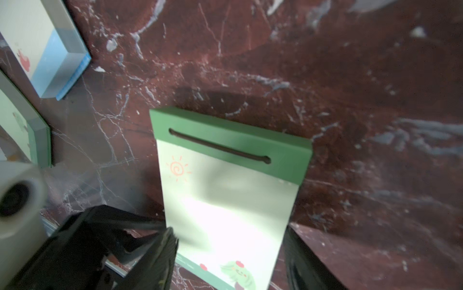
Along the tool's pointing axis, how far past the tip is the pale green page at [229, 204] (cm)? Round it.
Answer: 1 centimeter
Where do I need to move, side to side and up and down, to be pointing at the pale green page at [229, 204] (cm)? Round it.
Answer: Right by 0 centimeters, then up by 1 centimeter
